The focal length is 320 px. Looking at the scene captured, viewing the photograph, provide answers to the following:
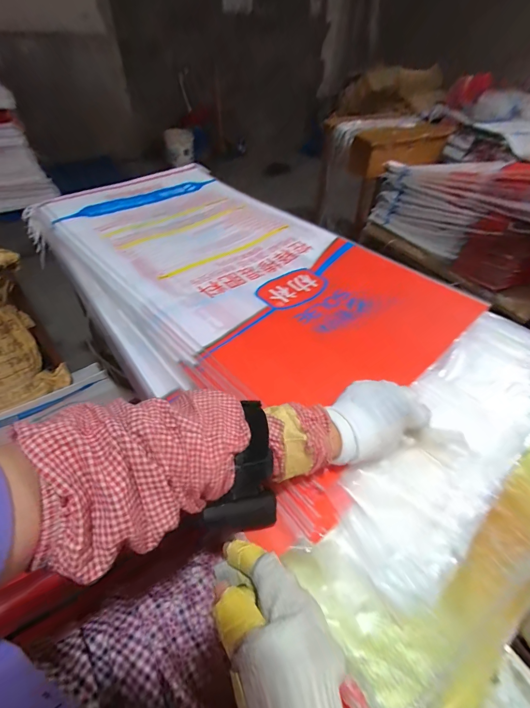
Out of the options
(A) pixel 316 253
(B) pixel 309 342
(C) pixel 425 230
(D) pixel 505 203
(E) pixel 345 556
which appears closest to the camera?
(E) pixel 345 556

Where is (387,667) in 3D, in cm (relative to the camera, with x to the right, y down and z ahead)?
(9.9, 25.2, 26.1)

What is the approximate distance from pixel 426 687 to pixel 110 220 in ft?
2.864

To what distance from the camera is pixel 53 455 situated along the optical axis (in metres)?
0.196

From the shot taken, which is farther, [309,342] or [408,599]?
[309,342]

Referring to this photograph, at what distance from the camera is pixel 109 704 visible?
0.939ft

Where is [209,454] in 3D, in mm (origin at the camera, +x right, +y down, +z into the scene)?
(-43, 78, 251)

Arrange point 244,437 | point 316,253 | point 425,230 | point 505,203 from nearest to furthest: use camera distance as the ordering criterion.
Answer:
1. point 244,437
2. point 316,253
3. point 505,203
4. point 425,230

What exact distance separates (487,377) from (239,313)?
0.365 metres

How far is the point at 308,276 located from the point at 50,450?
1.660 feet

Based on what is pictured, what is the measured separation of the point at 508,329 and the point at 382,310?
19.8cm

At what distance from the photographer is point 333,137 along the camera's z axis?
5.776 feet

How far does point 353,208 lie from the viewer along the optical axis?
2025 millimetres

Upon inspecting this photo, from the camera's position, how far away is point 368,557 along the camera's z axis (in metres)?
0.300

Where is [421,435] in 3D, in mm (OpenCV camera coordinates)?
(173, 90, 360)

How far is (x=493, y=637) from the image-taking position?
26.7cm

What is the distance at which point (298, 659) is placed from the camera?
188 mm

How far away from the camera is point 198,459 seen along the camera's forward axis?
0.813 feet

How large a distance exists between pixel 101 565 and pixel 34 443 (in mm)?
90

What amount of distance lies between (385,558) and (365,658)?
0.248 feet

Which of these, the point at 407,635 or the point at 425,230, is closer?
the point at 407,635

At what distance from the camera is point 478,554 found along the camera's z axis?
1.014 ft
